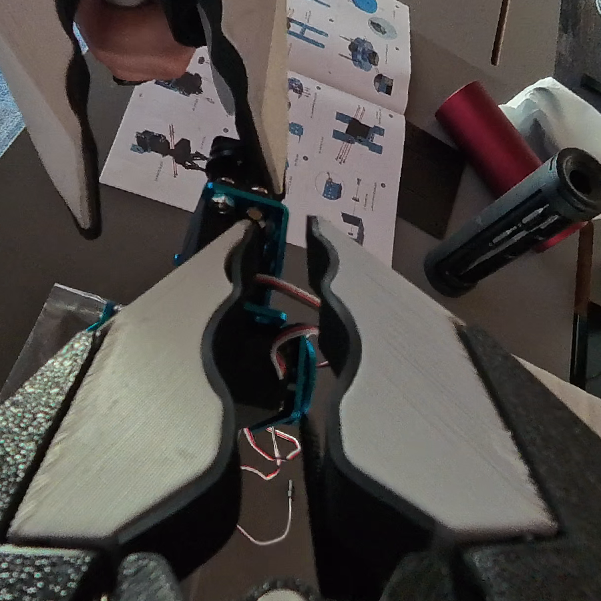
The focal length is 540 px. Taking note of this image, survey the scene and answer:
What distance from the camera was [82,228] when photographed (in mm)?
147

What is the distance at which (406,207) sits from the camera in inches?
22.57

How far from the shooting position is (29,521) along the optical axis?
0.214ft

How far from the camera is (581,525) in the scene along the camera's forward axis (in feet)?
0.216

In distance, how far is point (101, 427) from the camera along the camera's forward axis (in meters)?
0.077

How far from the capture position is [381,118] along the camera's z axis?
60.0cm

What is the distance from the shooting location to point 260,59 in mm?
153

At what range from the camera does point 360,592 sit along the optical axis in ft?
1.290
